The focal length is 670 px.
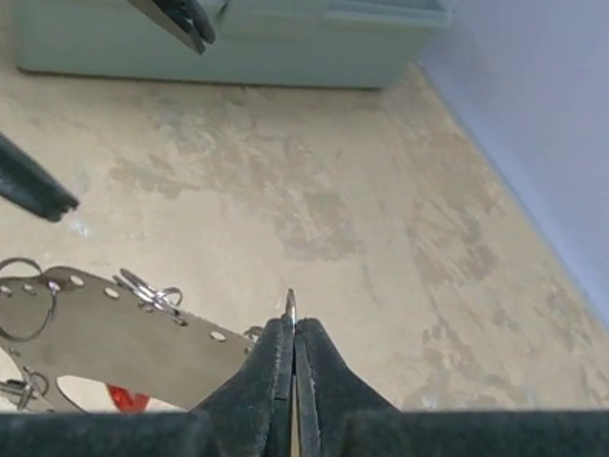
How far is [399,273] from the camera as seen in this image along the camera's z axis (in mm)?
591

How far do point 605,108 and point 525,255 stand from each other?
16.8 cm

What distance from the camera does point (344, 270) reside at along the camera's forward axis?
56.9cm

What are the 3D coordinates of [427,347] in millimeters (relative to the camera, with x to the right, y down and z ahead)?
(101, 97, 554)

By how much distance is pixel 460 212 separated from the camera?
26.63 inches

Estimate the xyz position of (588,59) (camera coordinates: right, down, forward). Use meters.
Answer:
(0.290, -0.173, 0.669)

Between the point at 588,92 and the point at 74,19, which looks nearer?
the point at 74,19

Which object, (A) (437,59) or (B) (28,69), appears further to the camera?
(A) (437,59)

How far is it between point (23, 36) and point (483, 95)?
0.507 meters

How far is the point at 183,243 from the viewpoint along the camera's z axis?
52.0cm

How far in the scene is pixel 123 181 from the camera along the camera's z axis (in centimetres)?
53.3

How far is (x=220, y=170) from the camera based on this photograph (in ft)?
1.904

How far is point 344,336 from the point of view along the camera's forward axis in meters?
0.528

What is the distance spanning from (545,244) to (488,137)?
0.478 feet

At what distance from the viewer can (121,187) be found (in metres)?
0.528

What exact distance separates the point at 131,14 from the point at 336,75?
235mm

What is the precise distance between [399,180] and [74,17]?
1.105 ft

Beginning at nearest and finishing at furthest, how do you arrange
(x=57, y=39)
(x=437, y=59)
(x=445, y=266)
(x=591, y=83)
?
(x=57, y=39)
(x=445, y=266)
(x=591, y=83)
(x=437, y=59)

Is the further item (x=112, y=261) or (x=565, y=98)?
(x=565, y=98)

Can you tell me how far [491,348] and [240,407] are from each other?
52.8cm

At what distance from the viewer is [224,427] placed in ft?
0.266

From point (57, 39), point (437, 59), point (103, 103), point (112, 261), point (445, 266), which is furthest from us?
point (437, 59)

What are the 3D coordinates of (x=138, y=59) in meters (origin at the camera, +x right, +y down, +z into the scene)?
(-0.145, -0.148, 0.574)
